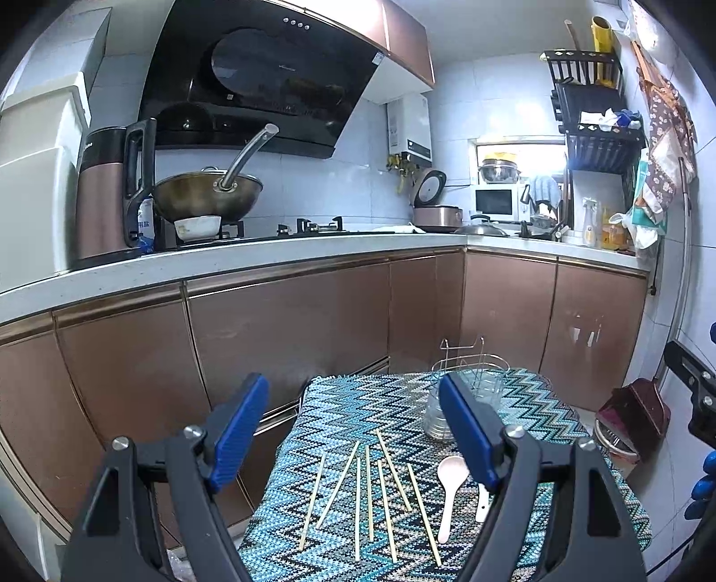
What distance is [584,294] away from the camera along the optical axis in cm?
84.0

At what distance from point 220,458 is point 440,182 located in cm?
190.7

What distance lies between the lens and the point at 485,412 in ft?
0.29

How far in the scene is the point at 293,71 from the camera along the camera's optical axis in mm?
699

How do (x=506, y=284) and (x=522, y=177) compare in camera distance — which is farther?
(x=522, y=177)

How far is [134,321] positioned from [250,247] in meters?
0.26

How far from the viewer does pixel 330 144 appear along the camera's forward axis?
3.725 ft

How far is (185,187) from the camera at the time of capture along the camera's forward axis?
20.22 inches

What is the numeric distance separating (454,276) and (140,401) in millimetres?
1194

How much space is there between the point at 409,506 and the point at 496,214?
5.498 feet

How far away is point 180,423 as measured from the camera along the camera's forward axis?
0.42 m

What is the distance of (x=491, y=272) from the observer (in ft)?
3.73

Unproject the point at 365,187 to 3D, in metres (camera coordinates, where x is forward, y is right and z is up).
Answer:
(1.459, 0.061, 0.644)

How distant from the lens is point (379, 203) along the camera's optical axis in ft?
5.12

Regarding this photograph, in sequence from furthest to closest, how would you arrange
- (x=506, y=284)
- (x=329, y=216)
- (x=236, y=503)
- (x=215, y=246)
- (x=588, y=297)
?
(x=329, y=216)
(x=506, y=284)
(x=588, y=297)
(x=236, y=503)
(x=215, y=246)

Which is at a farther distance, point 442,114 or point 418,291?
point 442,114

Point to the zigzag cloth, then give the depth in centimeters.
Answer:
[349,403], 56.0 centimeters

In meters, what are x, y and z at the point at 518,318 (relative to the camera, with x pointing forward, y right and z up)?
(1.076, 0.738, -0.075)

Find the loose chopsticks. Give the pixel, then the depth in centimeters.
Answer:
[358, 498], 32.1 centimeters
